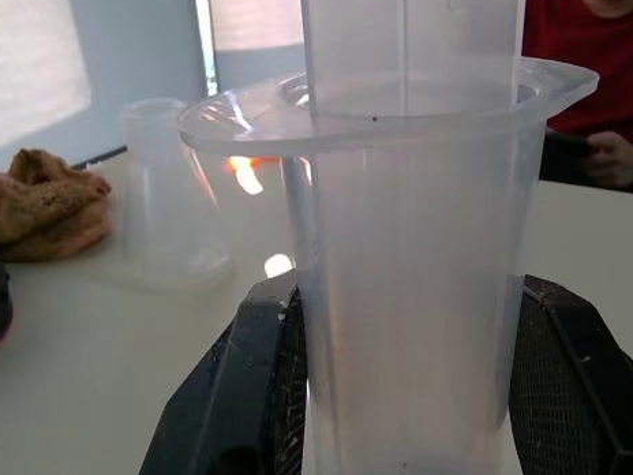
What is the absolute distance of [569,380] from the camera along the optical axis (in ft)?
0.209

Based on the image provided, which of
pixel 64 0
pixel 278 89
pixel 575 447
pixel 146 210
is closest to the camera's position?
pixel 575 447

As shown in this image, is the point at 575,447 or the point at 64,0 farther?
the point at 64,0

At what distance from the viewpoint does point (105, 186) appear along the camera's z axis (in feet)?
1.778

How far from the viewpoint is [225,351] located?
7.1 centimetres

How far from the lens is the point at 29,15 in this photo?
788 millimetres

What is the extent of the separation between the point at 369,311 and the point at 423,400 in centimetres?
1.8

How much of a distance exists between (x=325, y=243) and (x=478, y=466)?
4.8 centimetres

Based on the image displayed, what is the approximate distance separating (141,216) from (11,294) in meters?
0.127

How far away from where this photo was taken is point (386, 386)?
0.273ft

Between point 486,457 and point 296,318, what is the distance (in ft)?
0.138

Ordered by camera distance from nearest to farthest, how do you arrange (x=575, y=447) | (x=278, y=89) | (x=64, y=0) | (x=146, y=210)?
(x=575, y=447) → (x=278, y=89) → (x=146, y=210) → (x=64, y=0)

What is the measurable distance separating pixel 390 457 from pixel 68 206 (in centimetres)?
45.9

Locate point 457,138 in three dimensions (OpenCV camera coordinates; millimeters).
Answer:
(18, -13, 68)

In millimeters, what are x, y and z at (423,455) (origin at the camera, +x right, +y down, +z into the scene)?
(18, 36, 87)

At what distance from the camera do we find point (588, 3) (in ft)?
3.361

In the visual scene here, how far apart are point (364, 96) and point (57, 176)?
527mm

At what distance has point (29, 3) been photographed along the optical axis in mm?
786

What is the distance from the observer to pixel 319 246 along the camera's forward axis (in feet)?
0.257

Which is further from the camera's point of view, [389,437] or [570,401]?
[389,437]

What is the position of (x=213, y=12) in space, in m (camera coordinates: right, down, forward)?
(-0.192, -0.423, 1.029)

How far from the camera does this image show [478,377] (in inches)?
3.27
